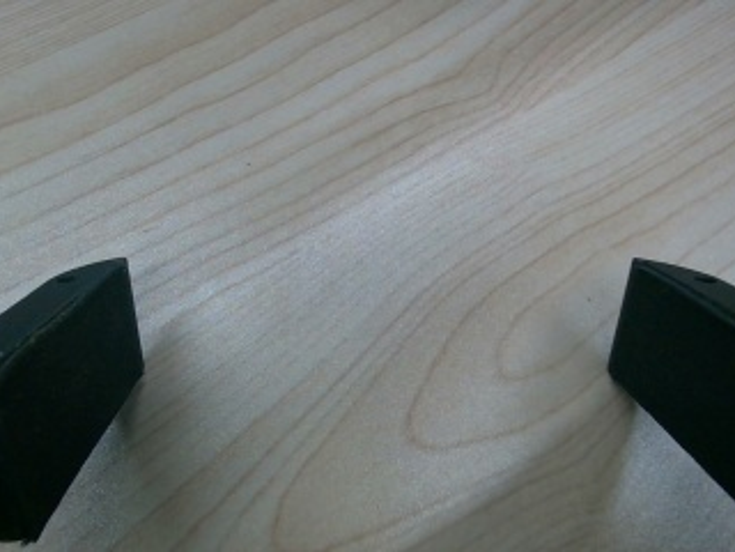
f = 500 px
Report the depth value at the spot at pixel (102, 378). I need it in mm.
77 mm
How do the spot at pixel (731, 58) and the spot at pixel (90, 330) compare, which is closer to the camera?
The spot at pixel (90, 330)
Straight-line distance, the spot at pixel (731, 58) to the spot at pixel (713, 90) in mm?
17 mm
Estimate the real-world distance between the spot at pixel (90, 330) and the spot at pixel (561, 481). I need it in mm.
95 mm
